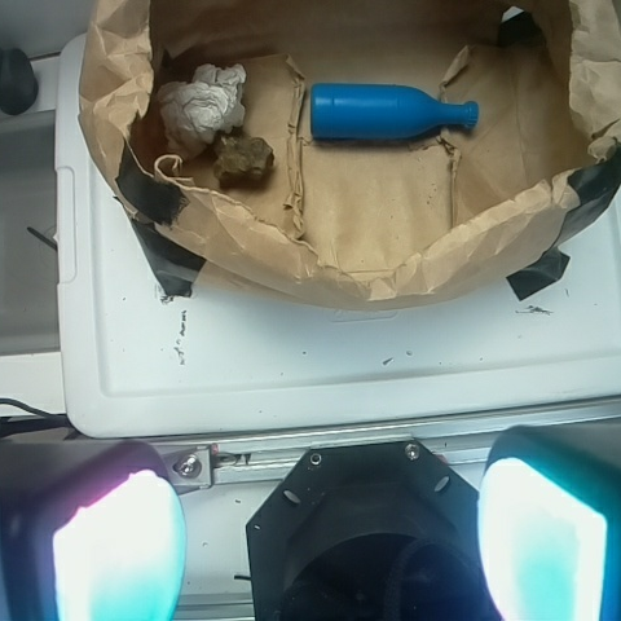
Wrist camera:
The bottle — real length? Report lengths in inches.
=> 4.3 inches
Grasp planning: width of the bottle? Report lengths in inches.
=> 1.4 inches
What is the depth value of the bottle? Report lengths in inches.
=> 10.5 inches
